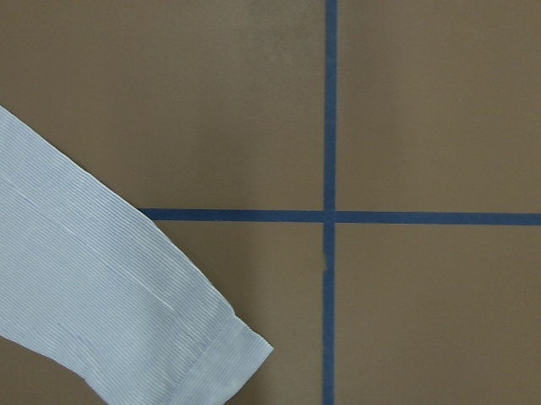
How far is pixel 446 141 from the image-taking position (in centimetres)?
32.2

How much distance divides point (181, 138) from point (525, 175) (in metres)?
0.286

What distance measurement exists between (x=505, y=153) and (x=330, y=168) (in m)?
0.144

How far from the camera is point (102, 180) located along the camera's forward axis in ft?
1.084

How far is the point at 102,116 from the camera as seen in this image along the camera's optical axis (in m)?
0.330

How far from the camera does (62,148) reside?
0.332m

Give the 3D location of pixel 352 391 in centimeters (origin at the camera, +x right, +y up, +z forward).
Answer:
(6.6, -15.7, 32.2)

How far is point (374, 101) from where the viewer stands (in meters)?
0.324

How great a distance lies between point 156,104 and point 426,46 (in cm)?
22.9

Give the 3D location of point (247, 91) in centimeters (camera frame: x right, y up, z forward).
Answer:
(-2.0, 9.2, 32.7)

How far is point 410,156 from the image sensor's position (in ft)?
1.057

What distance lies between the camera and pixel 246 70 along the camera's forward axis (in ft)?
1.074

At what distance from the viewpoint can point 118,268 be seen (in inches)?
12.89

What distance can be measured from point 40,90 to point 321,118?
0.787 feet

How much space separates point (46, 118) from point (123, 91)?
7.0 centimetres

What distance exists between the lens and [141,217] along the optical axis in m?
0.327

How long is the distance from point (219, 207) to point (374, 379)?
191 millimetres

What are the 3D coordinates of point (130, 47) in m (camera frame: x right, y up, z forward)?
(-0.119, 0.130, 0.331)
